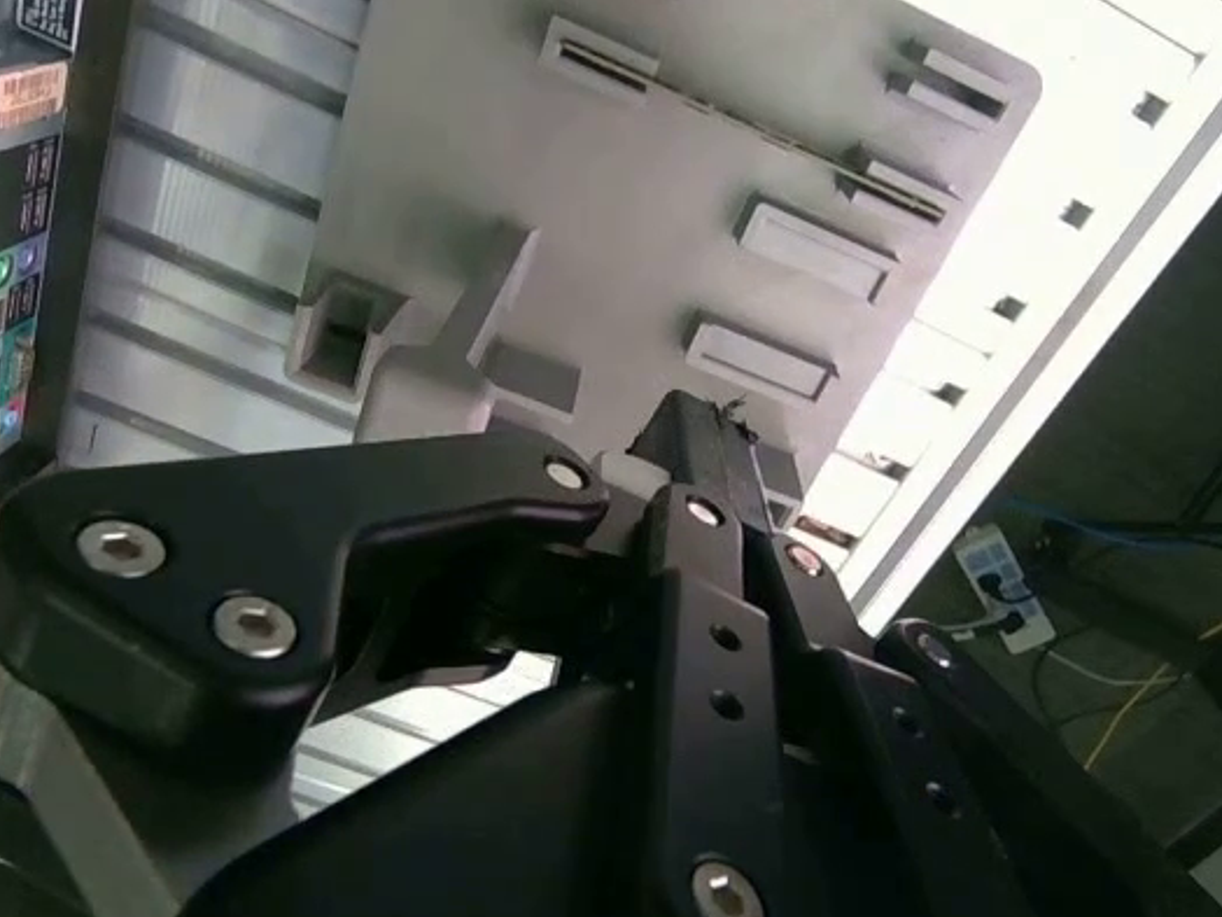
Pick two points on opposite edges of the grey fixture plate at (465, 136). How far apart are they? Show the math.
True size: about 21.6 cm
Opposite edges: (365, 38), (913, 312)
Size in the image = sqrt((913 - 365)^2 + (312 - 38)^2) = 613 px
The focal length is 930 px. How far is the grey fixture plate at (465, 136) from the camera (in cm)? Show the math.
Depth = focal length * true size / size in the image = 930 * 21.6 / 613 = 32.8 cm
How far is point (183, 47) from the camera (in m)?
0.31
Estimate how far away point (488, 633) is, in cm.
10.8
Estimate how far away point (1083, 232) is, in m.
0.34
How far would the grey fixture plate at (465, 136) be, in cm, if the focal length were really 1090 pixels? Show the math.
Depth = focal length * true size / size in the image = 1090 * 21.6 / 613 = 38.4 cm
